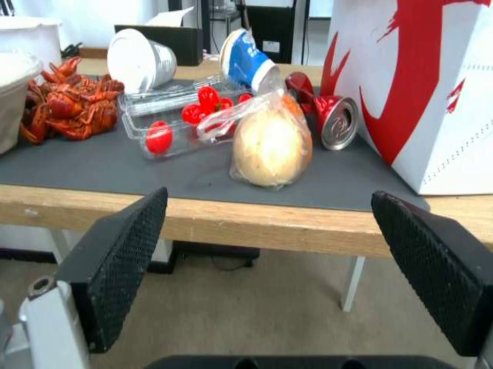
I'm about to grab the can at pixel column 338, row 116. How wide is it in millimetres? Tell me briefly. Roughly 58 mm.
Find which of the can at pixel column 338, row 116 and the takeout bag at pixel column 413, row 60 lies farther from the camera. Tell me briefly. The can lies farther out.
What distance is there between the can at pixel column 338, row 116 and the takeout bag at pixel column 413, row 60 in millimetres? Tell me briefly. Roughly 87 mm.
